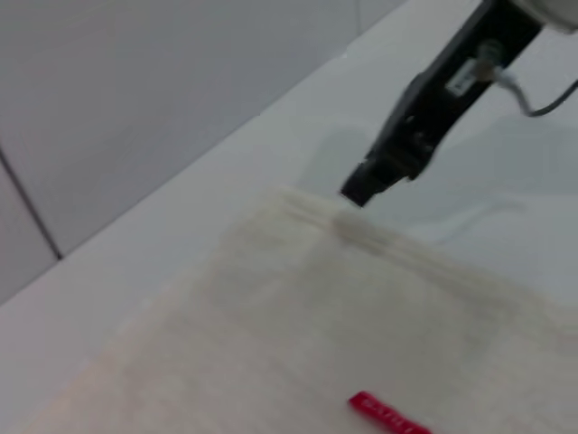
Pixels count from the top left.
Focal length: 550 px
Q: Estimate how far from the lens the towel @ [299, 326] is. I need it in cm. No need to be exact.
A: 34 cm
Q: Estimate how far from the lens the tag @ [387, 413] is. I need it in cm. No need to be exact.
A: 29 cm
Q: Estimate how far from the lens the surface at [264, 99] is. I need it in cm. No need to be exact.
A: 53 cm
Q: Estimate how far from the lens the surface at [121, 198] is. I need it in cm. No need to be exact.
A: 44 cm
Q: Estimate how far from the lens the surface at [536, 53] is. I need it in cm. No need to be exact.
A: 53 cm
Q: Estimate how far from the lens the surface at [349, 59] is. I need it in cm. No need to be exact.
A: 59 cm
